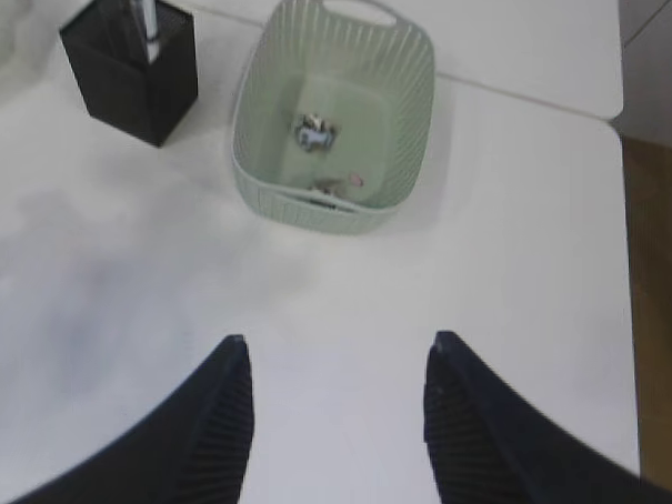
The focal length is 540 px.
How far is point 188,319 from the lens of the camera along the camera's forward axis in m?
0.44

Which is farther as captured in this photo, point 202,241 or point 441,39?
point 441,39

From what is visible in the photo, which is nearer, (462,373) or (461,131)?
(462,373)

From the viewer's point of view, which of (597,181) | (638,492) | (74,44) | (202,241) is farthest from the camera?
(597,181)

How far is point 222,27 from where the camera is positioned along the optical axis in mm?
563

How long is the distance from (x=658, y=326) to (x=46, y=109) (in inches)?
52.97

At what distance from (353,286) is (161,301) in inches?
6.29

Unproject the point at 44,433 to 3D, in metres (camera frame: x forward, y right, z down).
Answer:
(0.396, -0.206, 0.128)

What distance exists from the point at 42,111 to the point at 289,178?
22.7cm

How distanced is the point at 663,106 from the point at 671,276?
0.43m

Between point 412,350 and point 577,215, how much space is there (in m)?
0.23

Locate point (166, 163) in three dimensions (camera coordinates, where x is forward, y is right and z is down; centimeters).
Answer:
(49.2, -15.3, -8.0)

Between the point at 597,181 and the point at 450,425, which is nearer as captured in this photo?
the point at 450,425

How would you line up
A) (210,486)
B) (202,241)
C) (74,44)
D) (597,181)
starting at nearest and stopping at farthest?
(210,486) < (74,44) < (202,241) < (597,181)

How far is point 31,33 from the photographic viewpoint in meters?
0.52

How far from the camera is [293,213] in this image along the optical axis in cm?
43.7

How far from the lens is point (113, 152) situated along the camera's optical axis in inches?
19.22

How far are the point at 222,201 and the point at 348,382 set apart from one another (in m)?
0.19

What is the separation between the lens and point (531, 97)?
1.954ft

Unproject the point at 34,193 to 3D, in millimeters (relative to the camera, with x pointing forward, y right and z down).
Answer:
(461, -252, -49)

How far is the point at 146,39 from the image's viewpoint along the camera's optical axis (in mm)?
451

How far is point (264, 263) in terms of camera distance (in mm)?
471

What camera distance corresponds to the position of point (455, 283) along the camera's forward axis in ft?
1.62
